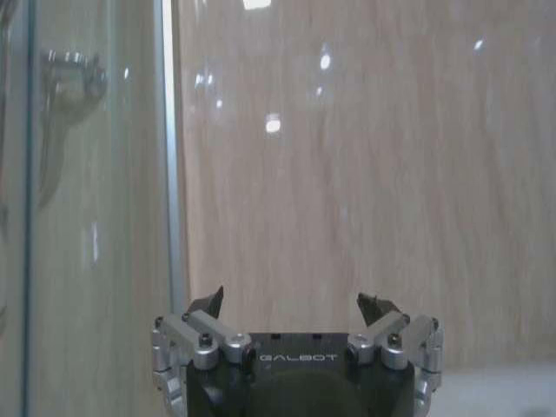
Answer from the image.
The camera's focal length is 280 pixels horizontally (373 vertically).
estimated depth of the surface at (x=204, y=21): 30.1 inches
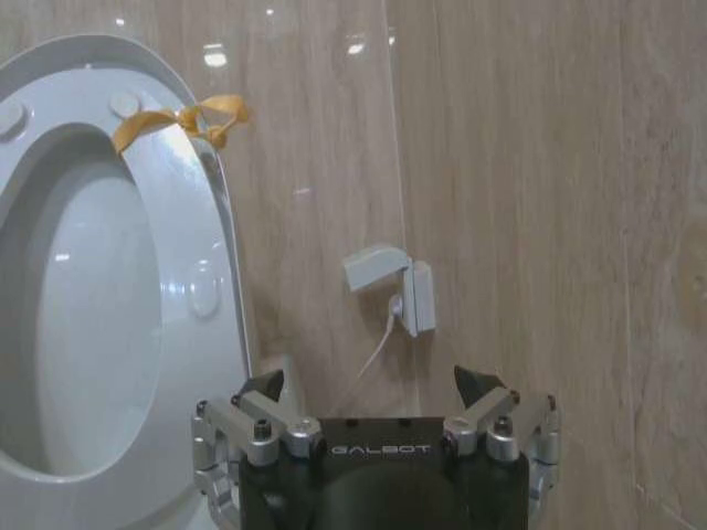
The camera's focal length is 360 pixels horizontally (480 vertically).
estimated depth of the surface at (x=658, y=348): 9.1 inches
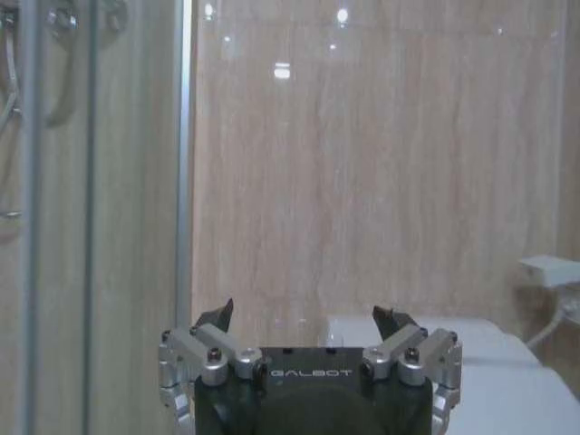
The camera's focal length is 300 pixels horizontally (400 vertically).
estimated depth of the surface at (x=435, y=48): 33.4 inches
